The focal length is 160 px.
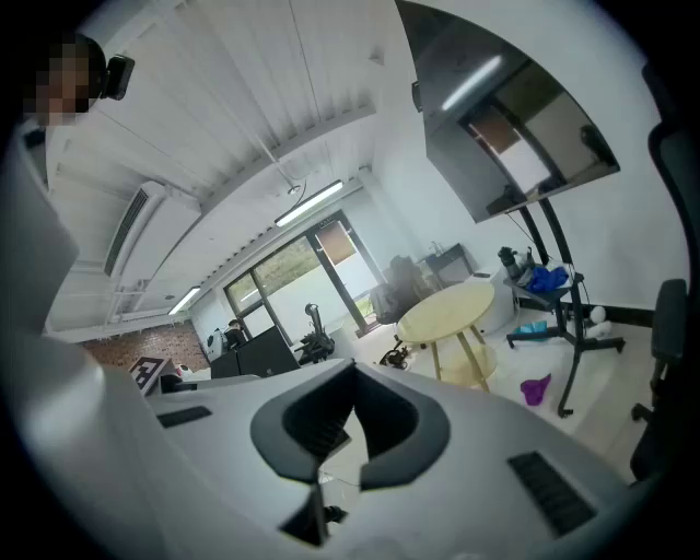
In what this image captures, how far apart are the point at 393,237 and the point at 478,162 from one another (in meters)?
2.313

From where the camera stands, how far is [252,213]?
2.185 m

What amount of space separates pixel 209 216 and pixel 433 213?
8.583 feet

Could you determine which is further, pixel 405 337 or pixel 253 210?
pixel 253 210

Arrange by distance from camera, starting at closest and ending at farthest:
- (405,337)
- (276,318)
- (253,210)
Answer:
(405,337) → (253,210) → (276,318)

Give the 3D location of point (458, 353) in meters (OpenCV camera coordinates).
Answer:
(0.678, 0.499, 0.896)

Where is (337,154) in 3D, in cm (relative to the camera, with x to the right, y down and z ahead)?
(-22.5, -172.1, 201.0)

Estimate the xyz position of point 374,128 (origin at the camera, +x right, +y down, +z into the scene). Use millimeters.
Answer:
(266, -1854, 1641)

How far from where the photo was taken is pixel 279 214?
2635mm

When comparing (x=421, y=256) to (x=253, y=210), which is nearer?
(x=253, y=210)

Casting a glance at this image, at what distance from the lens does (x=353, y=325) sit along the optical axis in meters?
3.125

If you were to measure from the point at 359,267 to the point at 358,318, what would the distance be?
0.999m

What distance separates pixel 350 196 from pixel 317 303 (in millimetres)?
2168

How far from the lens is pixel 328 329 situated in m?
2.671

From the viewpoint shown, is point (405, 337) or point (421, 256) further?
point (421, 256)

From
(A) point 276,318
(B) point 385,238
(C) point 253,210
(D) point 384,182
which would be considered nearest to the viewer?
(C) point 253,210

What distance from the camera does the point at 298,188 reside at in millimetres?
1825

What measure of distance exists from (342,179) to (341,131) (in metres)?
1.198

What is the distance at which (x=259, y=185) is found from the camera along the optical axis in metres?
1.788

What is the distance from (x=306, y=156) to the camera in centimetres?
178.5

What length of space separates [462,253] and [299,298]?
2.860 meters

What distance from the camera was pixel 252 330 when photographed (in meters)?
3.232

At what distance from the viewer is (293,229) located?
9.528ft
